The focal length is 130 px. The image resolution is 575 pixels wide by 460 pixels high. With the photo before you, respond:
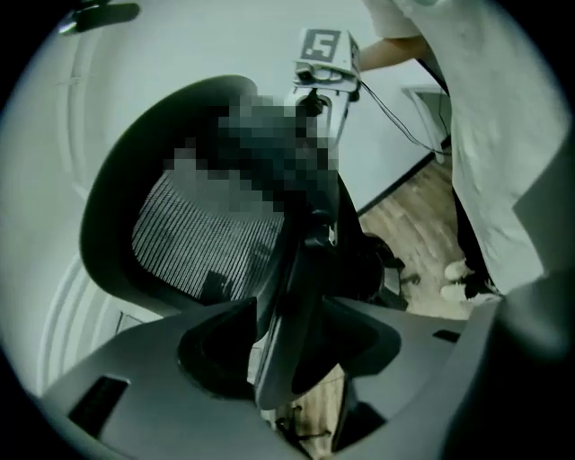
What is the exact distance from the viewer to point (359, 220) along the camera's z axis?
4.004ft

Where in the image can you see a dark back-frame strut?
(297, 297)
